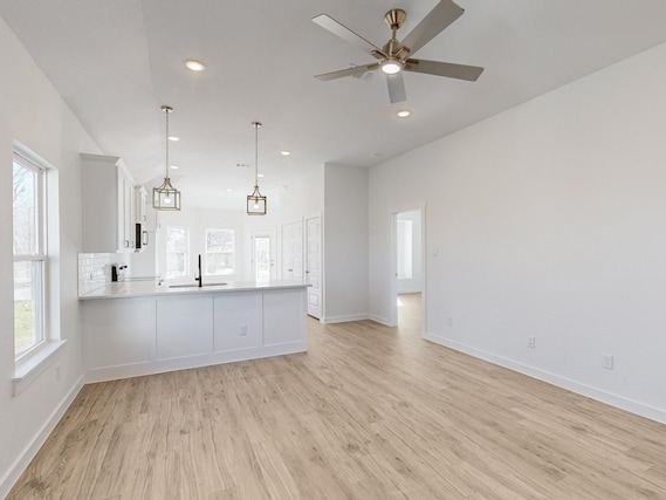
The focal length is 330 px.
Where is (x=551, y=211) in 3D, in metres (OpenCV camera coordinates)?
(2.28, -0.40, 3.39)

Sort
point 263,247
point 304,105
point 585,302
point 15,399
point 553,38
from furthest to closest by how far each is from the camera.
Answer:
point 263,247, point 304,105, point 585,302, point 553,38, point 15,399

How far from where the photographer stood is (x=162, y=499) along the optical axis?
1.84m

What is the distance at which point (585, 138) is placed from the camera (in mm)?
3087

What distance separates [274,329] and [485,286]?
2.75 meters

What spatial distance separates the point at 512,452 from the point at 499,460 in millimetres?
153

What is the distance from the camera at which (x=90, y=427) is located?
8.56ft

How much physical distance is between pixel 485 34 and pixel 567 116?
1.44m

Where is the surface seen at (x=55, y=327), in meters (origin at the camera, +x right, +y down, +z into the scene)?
(-2.30, 0.64, 2.79)

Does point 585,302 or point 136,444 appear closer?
point 136,444

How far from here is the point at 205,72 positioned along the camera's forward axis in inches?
117

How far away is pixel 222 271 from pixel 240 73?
8.33 metres

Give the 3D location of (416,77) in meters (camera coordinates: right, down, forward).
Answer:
(0.77, -1.58, 3.02)

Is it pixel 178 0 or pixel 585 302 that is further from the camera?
pixel 585 302

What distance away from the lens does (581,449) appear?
226 centimetres

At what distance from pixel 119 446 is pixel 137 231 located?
3.43m

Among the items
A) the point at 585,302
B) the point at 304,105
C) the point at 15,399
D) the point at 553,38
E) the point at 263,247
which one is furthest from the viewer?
the point at 263,247

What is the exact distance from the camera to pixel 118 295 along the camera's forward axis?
3529mm

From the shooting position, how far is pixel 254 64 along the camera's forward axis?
2854 mm

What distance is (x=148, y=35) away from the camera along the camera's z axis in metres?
2.43

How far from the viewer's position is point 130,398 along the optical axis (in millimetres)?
3117

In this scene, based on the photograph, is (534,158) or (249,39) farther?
(534,158)

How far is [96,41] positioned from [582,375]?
4.87 meters
